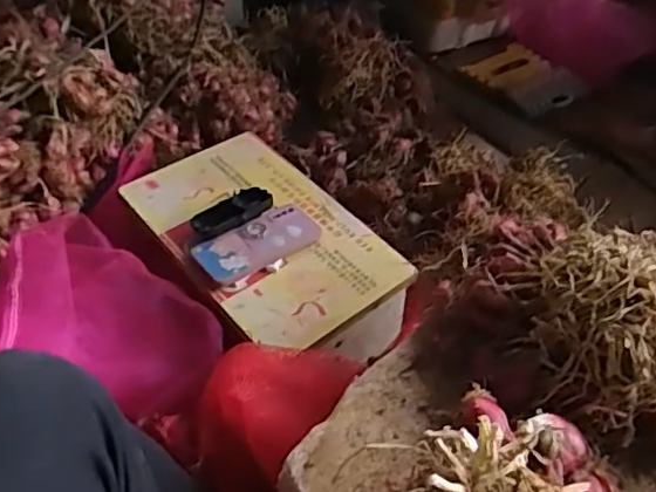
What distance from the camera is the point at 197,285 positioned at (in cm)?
86.3

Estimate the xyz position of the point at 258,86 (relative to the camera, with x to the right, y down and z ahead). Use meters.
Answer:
(-0.137, -0.316, 1.296)

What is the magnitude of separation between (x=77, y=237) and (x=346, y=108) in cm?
66.5

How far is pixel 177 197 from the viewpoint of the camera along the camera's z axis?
97.5 centimetres

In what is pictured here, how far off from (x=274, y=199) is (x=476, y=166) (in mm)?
384

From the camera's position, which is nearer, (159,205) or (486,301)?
(486,301)

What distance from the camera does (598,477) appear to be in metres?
0.501

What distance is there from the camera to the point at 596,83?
1.635 m

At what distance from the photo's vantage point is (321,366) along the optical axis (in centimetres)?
71.1

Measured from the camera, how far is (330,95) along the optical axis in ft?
4.499

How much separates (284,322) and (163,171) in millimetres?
352

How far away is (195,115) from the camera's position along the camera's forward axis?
3.888ft

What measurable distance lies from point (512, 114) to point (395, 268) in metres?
0.826

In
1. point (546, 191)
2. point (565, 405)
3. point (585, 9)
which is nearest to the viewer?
point (565, 405)

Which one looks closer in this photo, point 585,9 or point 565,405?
point 565,405

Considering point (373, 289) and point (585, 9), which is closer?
point (373, 289)

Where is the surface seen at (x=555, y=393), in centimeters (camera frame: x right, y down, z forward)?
(19.1, 12.4, 53.7)

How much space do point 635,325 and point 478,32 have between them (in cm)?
147.5

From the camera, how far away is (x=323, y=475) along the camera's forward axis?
1.813 feet

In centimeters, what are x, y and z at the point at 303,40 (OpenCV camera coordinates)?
(-5.2, -45.0, 143.0)

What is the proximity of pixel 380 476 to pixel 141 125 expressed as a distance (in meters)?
0.790

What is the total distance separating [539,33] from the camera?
180.3 centimetres

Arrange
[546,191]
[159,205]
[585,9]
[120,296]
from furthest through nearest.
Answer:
[585,9], [546,191], [159,205], [120,296]
